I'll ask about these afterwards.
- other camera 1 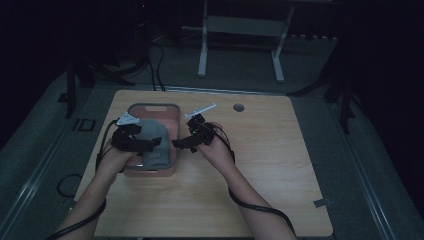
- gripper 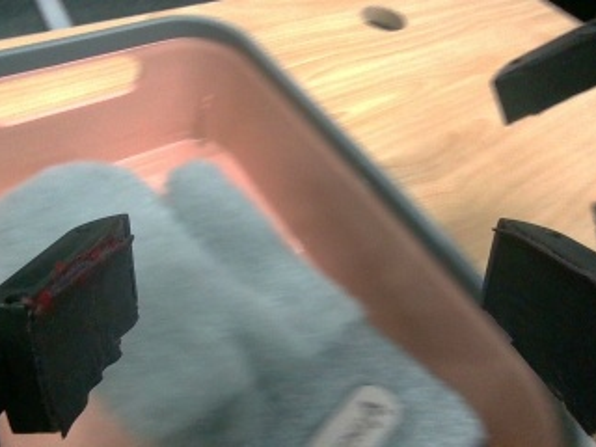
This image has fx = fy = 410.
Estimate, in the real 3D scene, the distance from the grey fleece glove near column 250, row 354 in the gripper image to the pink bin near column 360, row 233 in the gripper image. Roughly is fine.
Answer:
Roughly 77 millimetres
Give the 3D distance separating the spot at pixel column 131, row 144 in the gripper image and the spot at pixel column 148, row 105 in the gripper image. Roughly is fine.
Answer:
Roughly 30 millimetres
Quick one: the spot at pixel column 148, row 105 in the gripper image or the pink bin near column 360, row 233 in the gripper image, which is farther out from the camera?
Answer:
The spot at pixel column 148, row 105 in the gripper image
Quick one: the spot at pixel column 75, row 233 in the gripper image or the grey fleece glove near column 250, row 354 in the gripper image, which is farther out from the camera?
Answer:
The grey fleece glove near column 250, row 354 in the gripper image
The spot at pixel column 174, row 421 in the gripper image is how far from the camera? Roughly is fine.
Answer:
Roughly 166 millimetres
